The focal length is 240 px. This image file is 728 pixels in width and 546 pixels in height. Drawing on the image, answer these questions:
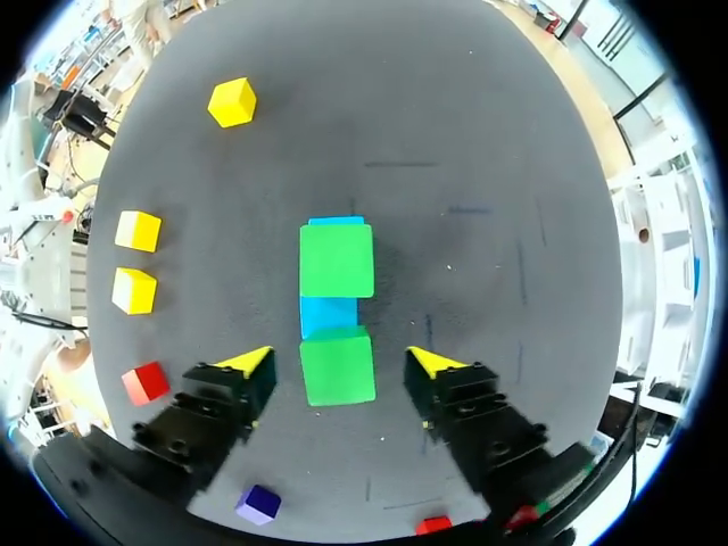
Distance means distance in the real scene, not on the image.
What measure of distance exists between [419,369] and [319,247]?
0.210ft

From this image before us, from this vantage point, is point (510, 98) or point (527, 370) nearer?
point (527, 370)

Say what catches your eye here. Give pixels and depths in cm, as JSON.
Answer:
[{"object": "green cube", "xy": [337, 366], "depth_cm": 9.3}]

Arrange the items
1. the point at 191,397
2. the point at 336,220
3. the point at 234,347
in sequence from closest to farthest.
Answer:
1. the point at 191,397
2. the point at 336,220
3. the point at 234,347

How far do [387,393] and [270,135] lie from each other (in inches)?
8.37

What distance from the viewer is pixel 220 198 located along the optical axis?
0.163 metres

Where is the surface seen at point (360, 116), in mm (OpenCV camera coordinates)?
(9, -119, 166)

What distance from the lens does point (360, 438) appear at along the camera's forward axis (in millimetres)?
143

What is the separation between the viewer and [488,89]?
0.166m

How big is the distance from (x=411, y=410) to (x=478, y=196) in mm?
164

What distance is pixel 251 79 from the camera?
176mm

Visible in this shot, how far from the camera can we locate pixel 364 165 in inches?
6.35

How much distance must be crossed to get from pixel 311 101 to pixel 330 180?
8.3cm

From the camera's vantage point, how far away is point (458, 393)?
0.211 feet

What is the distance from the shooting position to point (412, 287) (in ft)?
0.499

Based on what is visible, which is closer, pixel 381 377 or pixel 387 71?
pixel 381 377

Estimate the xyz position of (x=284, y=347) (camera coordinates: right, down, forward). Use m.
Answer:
(-0.043, 0.055, 0.151)

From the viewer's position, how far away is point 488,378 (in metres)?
0.066
